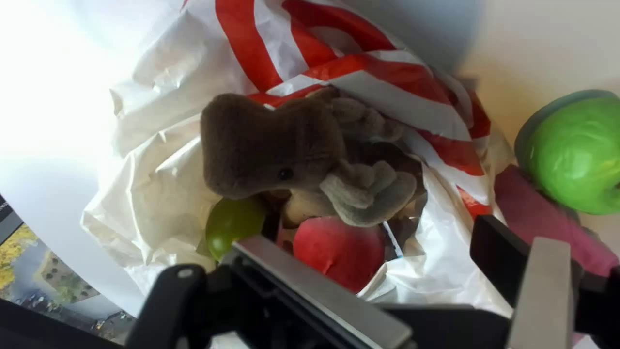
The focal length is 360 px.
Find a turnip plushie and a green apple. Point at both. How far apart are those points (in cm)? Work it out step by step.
Turnip plushie: pixel (338, 249), depth ≈ 27.0 cm
Green apple: pixel (577, 155), depth ≈ 22.9 cm
Difference across the image ≈ 16.5 cm
Depth difference = 27.0 - 22.9 = 4.1 cm
Straight-line distance = √(difference across the image² + depth difference²) = √(16.5² + 4.1²) = 17.0 cm
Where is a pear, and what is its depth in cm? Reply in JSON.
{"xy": [232, 225], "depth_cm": 28.9}
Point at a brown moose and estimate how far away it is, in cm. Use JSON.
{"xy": [271, 145], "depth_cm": 16.9}
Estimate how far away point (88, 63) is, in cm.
27.6
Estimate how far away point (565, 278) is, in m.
0.10
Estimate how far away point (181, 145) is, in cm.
26.2
